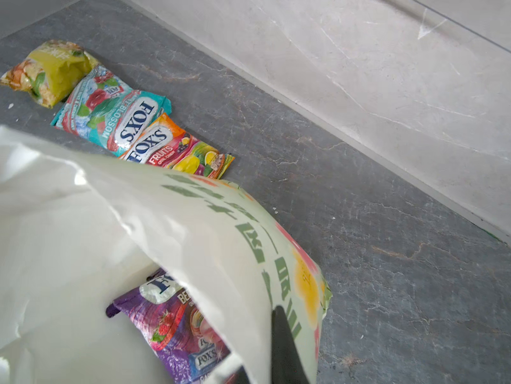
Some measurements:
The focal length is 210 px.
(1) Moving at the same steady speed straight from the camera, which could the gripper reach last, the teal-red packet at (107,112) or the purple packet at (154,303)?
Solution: the teal-red packet
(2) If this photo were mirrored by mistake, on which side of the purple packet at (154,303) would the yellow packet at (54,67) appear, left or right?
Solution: right
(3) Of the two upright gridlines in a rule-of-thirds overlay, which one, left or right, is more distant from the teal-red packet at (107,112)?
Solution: right
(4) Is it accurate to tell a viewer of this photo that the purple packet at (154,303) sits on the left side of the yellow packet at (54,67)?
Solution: no
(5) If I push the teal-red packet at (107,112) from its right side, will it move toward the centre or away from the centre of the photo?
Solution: away from the centre
